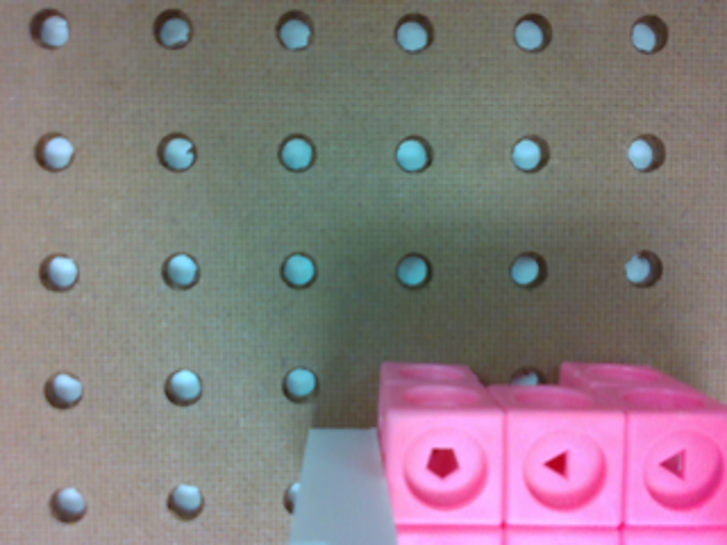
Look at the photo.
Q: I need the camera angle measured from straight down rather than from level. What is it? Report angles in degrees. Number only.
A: 4
